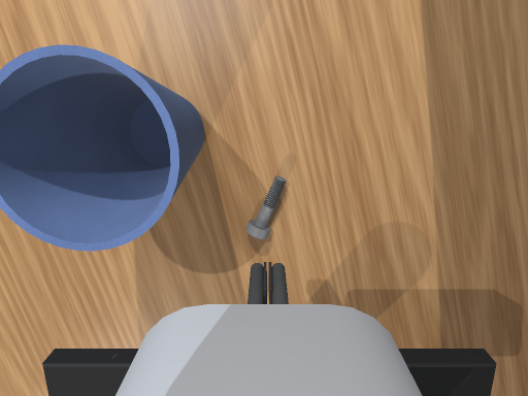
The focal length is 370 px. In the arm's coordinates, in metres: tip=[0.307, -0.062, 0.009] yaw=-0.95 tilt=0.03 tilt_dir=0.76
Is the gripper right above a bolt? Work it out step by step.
Bolt: at (265, 210)
Spot straight below the gripper: (268, 210)
Offset right in the picture ≈ -0.001 m
Offset up in the picture ≈ 0.000 m
Picture right, in the arm's axes = (cos(yaw), sin(yaw)) = (cos(-0.95), sin(-0.95)) = (0.582, -0.813)
Picture up, in the arm's axes = (-sin(yaw), cos(yaw)) = (0.813, 0.582)
Move = offset right × picture right + offset up × picture up = -0.001 × (0.582, -0.813) + 0.000 × (0.813, 0.582) = (-0.001, 0.001) m
New position = tip + move = (0.307, -0.062) + (-0.001, 0.001) = (0.306, -0.061) m
Length of the move = √((-0.001)² + 0.001²) = 0.001 m
Lined up (within 0.02 m)? 0.001 < 0.02, so yes
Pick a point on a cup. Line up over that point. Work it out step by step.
Cup: at (90, 146)
Spot straight below the gripper: (268, 210)
Offset right in the picture ≈ -0.089 m
Offset up in the picture ≈ 0.044 m
Picture right, in the arm's axes = (cos(yaw), sin(yaw)) = (cos(-0.95), sin(-0.95)) = (0.582, -0.813)
Picture up, in the arm's axes = (-sin(yaw), cos(yaw)) = (0.813, 0.582)
Move = offset right × picture right + offset up × picture up = -0.089 × (0.582, -0.813) + 0.044 × (0.813, 0.582) = (-0.016, 0.098) m
New position = tip + move = (0.307, -0.062) + (-0.016, 0.098) = (0.291, 0.036) m
Length of the move = √((-0.016)² + 0.098²) = 0.099 m
Lined up already (within 0.02 m)? 0.099 ≥ 0.02, so no
